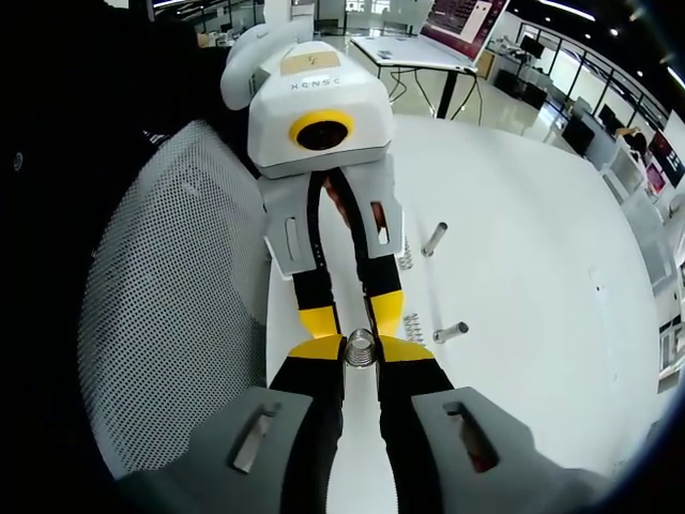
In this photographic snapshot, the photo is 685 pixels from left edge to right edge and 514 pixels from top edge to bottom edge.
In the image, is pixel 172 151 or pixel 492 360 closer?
pixel 172 151

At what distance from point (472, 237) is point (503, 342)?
0.547ft

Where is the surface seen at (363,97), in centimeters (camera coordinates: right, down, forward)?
(0.5, -5.7, 7.3)

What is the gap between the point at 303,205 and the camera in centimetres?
13.0

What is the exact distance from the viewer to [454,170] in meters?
0.403

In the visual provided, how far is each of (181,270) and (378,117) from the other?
0.213 meters

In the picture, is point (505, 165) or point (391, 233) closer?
point (391, 233)

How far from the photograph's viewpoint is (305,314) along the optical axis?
0.443 ft

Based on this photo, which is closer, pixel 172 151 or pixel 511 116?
pixel 172 151

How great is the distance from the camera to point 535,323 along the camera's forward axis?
23.8cm

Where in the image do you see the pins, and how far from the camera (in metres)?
(432, 239), 0.265 metres

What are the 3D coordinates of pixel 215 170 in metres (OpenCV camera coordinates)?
(-0.161, -0.094, 0.226)

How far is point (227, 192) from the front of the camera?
24.7 centimetres

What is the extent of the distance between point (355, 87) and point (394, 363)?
0.111m

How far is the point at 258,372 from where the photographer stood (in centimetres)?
23.8

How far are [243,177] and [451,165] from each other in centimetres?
38.6

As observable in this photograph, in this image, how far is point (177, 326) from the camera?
0.514ft

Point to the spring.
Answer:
(362, 345)

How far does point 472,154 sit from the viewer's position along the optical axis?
1.438ft
